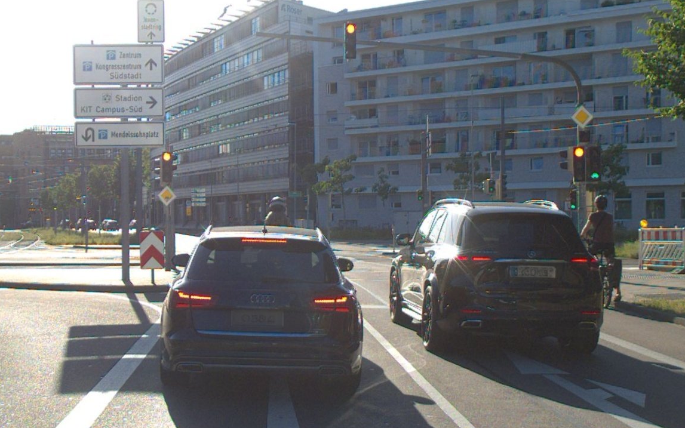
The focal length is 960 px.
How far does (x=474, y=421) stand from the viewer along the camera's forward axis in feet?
24.7

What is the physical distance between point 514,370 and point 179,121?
508 inches

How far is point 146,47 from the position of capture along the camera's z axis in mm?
21118

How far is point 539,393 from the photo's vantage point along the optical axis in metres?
8.97

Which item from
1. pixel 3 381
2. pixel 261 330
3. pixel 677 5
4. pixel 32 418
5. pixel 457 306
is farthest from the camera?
pixel 677 5

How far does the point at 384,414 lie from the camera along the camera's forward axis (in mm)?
7856

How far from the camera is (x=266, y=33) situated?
23.3 m

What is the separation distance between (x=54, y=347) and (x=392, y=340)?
4.20 meters

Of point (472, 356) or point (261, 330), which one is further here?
point (472, 356)

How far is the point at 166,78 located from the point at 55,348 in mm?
10979

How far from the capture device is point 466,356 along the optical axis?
36.9ft

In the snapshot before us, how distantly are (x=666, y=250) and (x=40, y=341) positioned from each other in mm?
18414

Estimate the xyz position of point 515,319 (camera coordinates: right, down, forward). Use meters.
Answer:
(1.94, 1.13, 11.00)

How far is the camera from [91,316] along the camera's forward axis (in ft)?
48.8

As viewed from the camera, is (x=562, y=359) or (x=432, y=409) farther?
(x=562, y=359)

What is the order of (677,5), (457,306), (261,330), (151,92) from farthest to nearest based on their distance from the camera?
(151,92)
(677,5)
(457,306)
(261,330)

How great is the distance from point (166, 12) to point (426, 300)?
11.6 meters

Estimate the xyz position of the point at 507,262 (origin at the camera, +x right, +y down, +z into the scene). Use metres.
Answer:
(1.86, 0.52, 11.00)

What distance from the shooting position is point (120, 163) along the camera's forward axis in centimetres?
7319

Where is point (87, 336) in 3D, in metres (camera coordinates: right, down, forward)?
(-3.31, 1.52, 12.36)

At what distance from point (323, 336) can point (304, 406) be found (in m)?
0.58

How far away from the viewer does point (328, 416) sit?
7611 mm

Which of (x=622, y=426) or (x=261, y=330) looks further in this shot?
(x=261, y=330)
